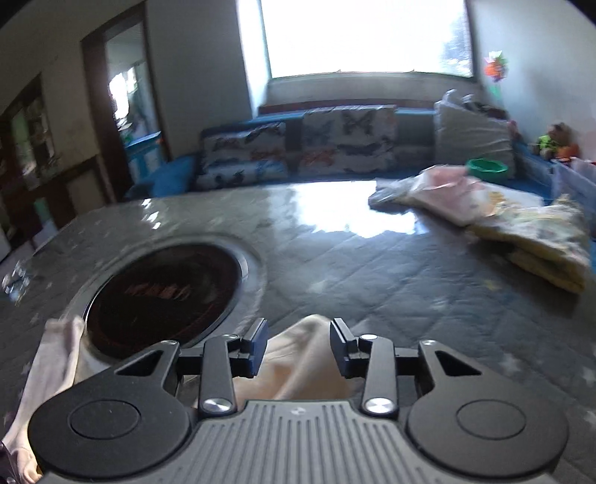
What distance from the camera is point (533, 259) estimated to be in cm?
24.5

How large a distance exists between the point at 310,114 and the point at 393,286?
1.659 metres

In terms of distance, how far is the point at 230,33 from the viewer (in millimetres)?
1484

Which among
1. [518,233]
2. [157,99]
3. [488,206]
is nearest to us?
[518,233]

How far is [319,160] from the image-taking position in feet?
5.528

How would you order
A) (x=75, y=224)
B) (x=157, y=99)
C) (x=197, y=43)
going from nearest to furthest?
(x=75, y=224)
(x=197, y=43)
(x=157, y=99)

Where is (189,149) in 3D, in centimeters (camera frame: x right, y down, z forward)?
(-87.6, -86.6, 200.7)

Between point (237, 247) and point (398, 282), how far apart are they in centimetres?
22.3

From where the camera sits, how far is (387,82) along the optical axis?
2064mm

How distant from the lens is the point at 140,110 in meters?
3.289

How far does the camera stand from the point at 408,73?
2008 mm

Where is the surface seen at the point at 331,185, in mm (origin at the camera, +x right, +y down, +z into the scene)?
(68, -143, 545)

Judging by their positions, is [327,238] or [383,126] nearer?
[327,238]

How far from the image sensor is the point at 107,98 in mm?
1916

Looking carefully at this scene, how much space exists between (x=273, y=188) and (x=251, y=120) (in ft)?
5.032

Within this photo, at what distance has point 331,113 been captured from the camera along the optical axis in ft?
5.239

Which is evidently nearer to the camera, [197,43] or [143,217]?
[143,217]

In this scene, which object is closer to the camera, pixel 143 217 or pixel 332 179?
pixel 143 217

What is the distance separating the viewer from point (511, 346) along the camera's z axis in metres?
0.184

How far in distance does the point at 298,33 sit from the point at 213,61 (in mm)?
1015

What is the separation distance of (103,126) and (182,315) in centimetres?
280.7

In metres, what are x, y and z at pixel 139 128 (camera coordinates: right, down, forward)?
(-2.379, -1.925, 3.340)

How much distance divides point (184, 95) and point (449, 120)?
1.949 metres
